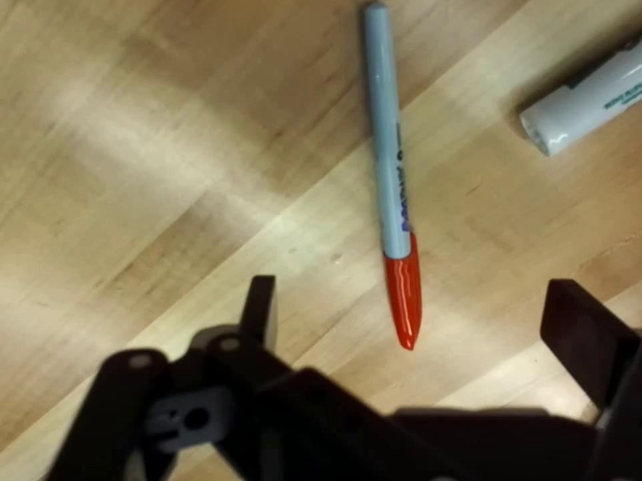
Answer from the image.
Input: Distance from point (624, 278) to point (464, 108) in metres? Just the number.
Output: 0.111
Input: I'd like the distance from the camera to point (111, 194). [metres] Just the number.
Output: 0.183
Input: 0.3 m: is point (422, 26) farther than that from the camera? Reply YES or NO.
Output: NO
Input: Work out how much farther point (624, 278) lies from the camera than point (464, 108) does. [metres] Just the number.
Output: 0.042
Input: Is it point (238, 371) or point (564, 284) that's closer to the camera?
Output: point (238, 371)
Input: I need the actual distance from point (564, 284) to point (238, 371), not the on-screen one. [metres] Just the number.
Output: 0.103
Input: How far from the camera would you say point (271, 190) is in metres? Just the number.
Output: 0.185
